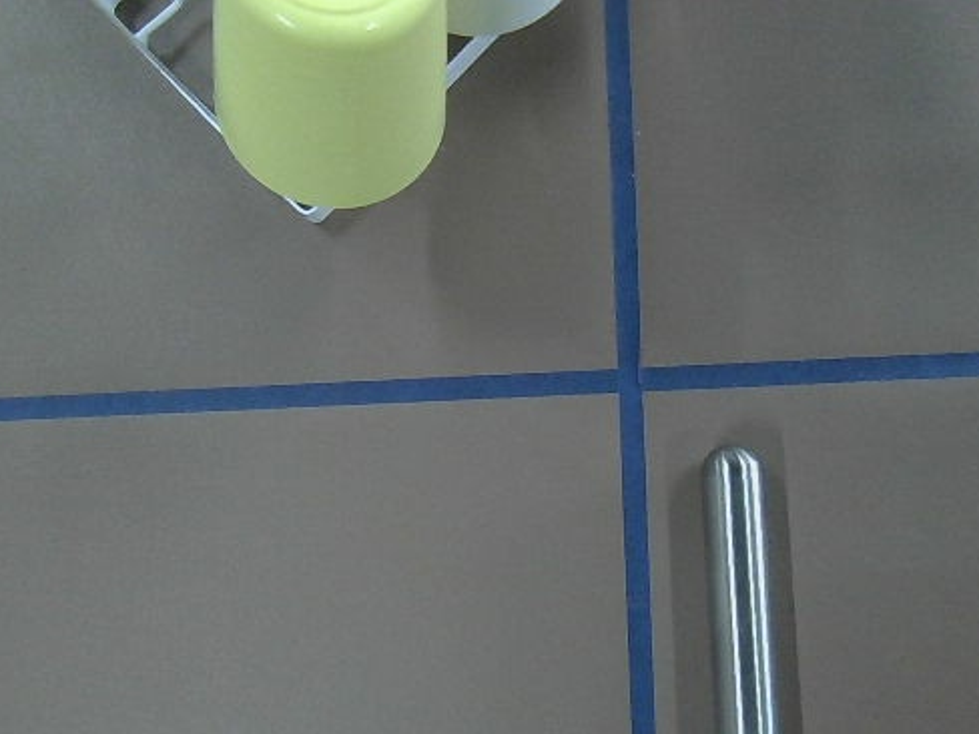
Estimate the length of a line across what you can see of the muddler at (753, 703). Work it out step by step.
True size: about 2.5 cm
Edges: (716, 705), (780, 703)
Size in the image = sqrt((780 - 716)^2 + (705 - 703)^2) = 64 px
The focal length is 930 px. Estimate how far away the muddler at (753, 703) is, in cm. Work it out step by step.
Depth = focal length * true size / size in the image = 930 * 2.5 / 64 = 36.3 cm
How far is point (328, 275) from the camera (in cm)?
39.2
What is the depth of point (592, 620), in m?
0.385
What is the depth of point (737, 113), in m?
0.379
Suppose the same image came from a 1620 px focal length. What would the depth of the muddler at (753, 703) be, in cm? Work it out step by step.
Depth = focal length * true size / size in the image = 1620 * 2.5 / 64 = 63.3 cm
